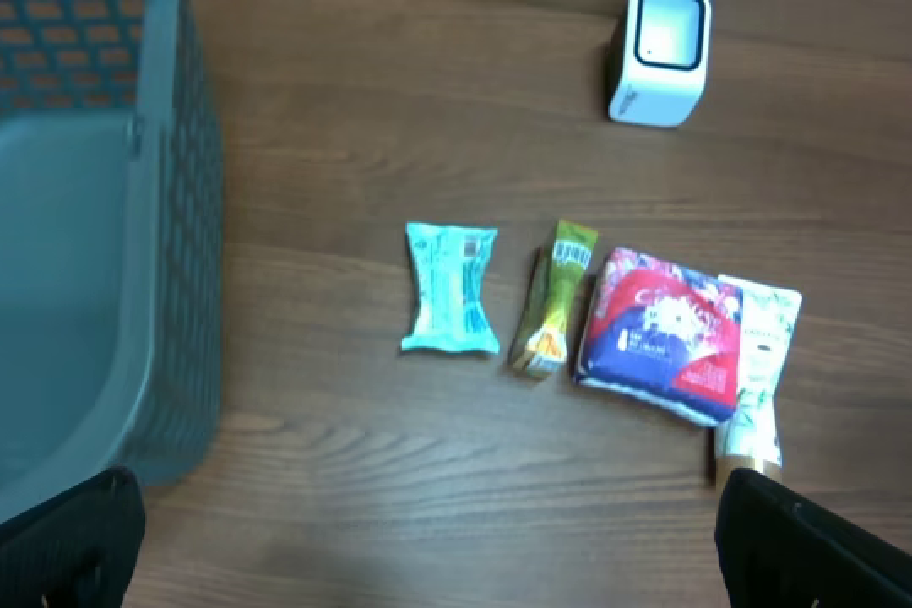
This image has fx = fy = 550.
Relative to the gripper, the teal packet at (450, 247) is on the right.
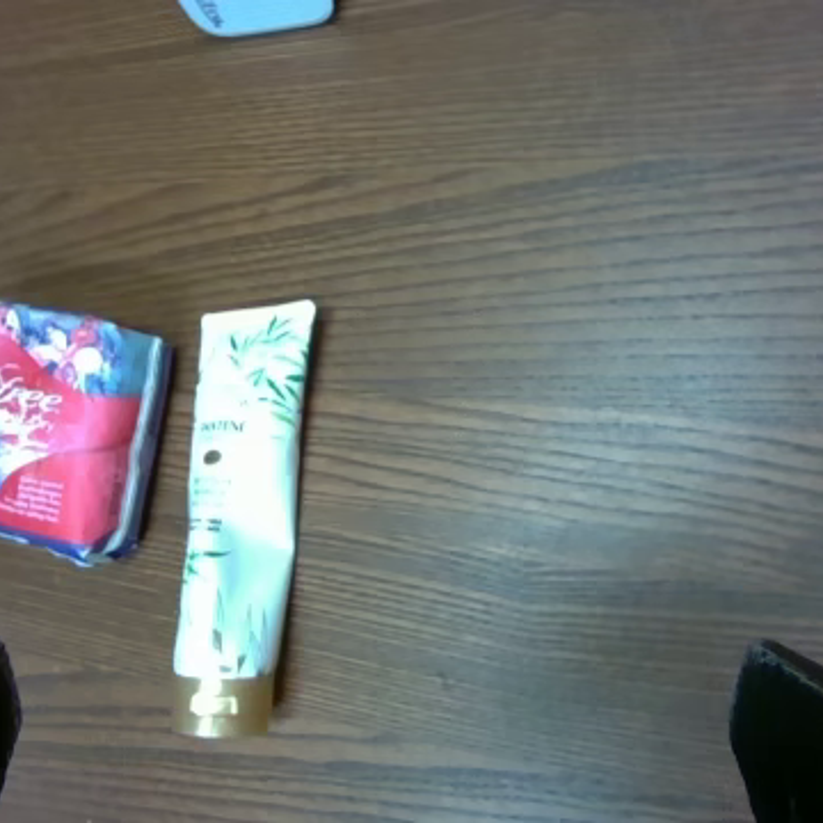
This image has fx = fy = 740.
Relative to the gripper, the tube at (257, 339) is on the left.
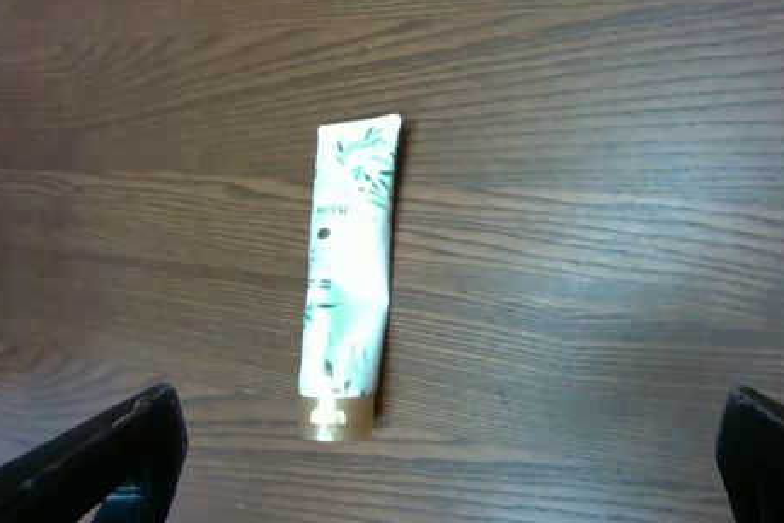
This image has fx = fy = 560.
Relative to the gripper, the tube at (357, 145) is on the left.
